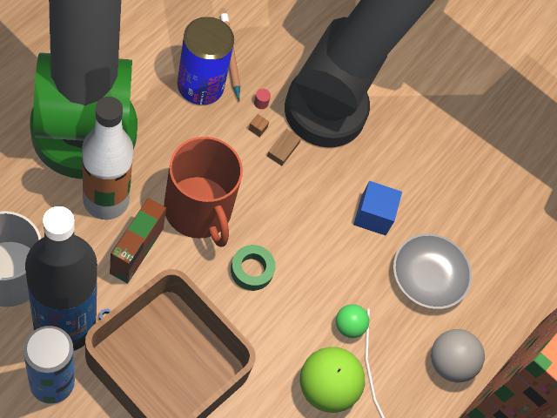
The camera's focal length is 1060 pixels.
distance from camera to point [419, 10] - 3.9 ft.
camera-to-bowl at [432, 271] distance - 4.6 ft.
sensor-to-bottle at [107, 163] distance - 4.1 ft.
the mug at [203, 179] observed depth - 4.6 ft.
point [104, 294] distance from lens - 4.4 ft.
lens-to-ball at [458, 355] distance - 4.3 ft.
